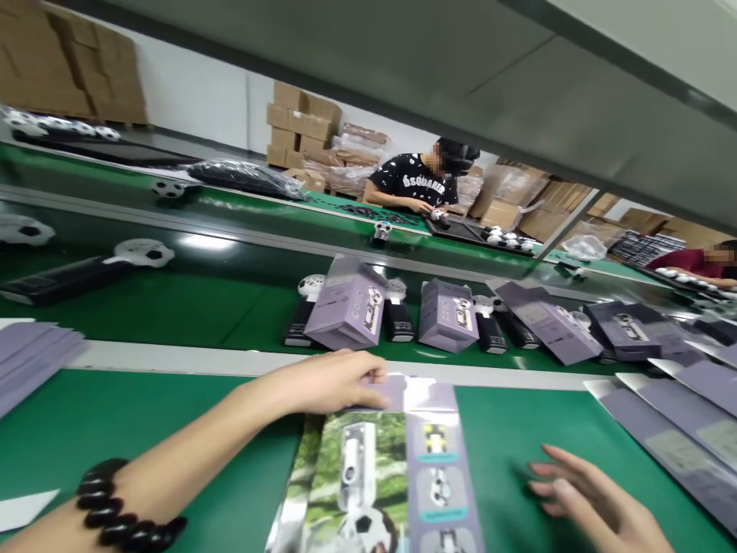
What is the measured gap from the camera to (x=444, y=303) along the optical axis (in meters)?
0.427

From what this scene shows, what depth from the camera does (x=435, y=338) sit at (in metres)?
0.388

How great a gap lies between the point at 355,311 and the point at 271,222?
32.23 inches

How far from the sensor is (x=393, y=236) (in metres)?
1.214

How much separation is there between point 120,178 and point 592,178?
5.586 ft

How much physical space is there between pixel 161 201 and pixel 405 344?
86.7cm

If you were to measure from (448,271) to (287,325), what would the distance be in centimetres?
42.8

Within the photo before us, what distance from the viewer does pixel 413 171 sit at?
1.216 meters

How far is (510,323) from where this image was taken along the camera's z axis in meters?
0.466

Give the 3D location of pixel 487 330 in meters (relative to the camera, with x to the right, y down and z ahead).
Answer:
(0.235, 0.141, 0.442)

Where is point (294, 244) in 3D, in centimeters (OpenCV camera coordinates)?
(-18.1, -10.8, 64.6)

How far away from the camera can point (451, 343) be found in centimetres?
39.1

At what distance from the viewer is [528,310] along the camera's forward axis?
1.526 feet

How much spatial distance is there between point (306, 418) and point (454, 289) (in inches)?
14.72

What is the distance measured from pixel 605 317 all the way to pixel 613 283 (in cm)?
83.2

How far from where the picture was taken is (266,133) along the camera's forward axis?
506.3 centimetres

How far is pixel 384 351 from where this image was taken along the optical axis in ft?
1.372

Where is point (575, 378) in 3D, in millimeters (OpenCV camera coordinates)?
(368, 245, 374)
